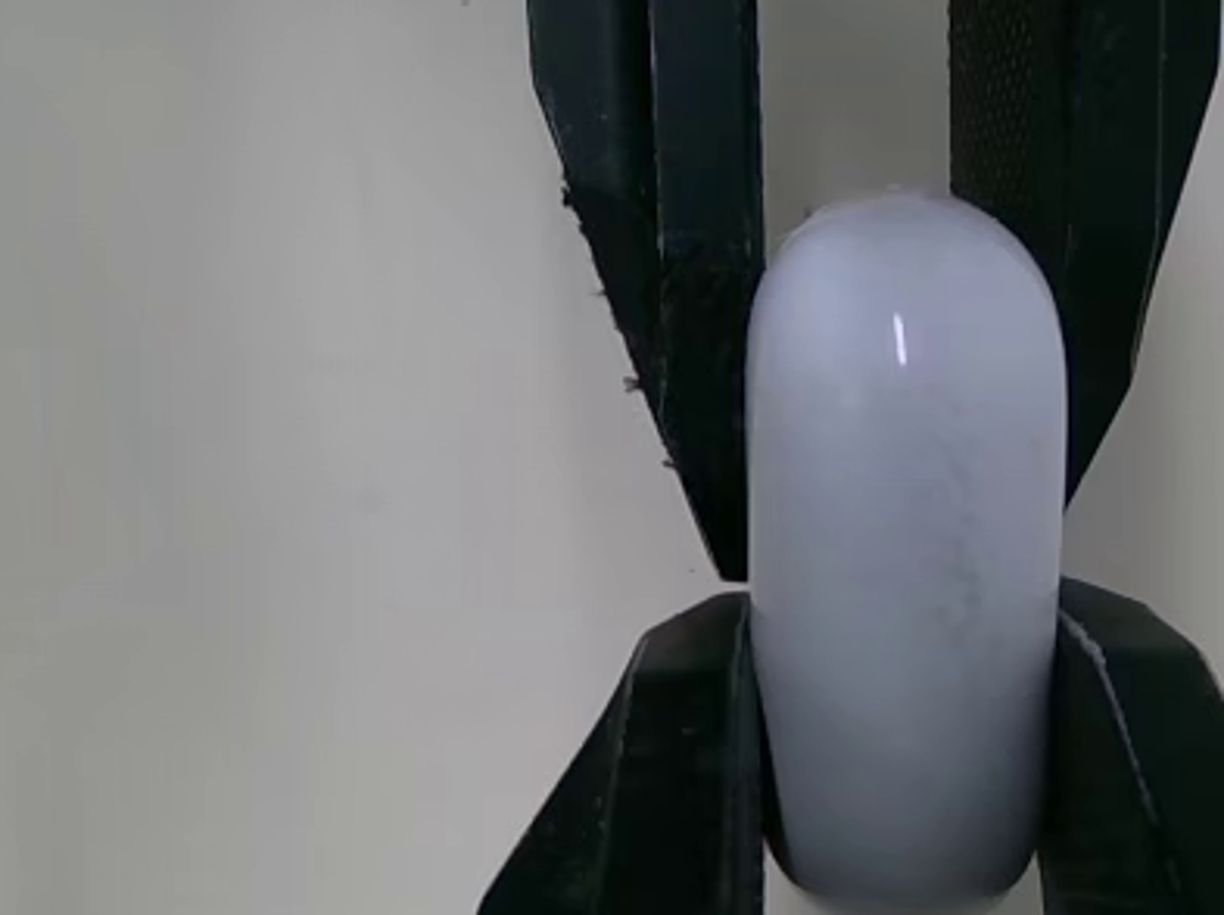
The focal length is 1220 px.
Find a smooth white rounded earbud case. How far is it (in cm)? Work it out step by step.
Location: (901, 343)
Edges: (752, 560), (1057, 560)
Size in pixels = 1057 - 752 = 305 px
Real size ≈ 2.0 cm
Depth = focal length * real size / size in pixels = 1220 * 2.0 / 305 = 8.0 cm
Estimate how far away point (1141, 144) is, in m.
0.09
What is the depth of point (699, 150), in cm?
8.5
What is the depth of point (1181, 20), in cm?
8.4
